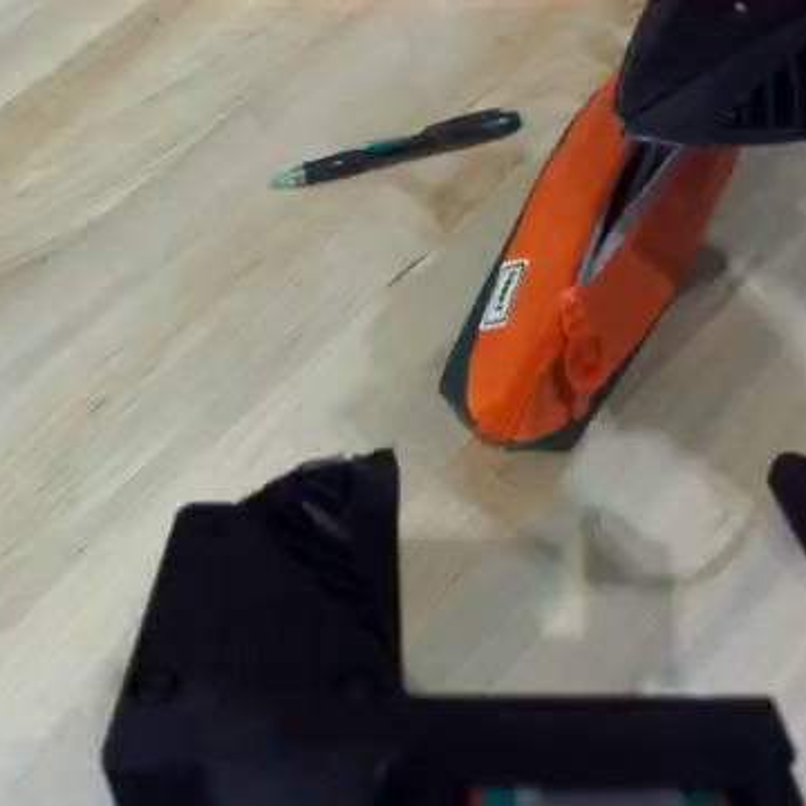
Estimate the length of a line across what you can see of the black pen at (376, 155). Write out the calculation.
Actual size ≈ 14.7 cm
Opposite edges: (271, 184), (520, 116)
Size in the image = √((520 − 271)² + (184 − 116)²) = 258 px
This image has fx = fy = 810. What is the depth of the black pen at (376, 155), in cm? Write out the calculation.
Depth = focal length × actual size ÷ size in the image = 810 × 14.7 ÷ 258 = 46.2 cm
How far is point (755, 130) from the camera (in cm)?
26.2
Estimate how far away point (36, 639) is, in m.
0.385
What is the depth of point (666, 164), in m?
0.366
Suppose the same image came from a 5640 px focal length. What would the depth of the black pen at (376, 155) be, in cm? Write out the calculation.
Depth = focal length × actual size ÷ size in the image = 5640 × 14.7 ÷ 258 = 321.3 cm
